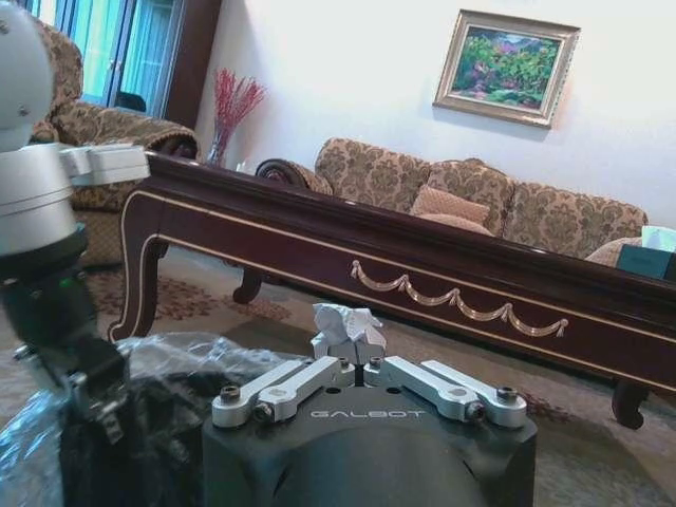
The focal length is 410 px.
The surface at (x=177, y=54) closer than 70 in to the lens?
no
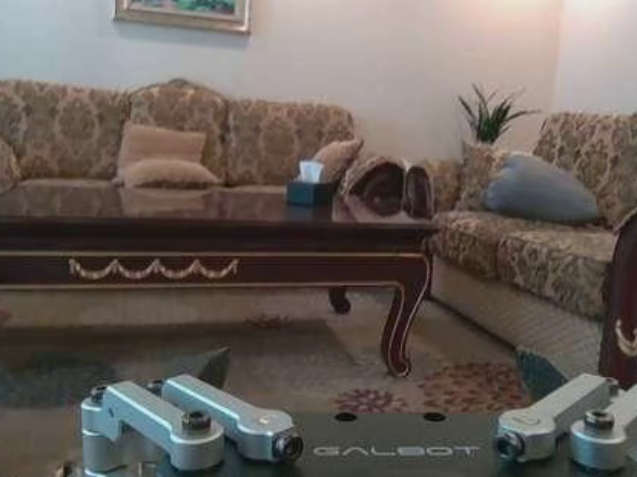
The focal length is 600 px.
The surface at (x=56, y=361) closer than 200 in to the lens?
yes
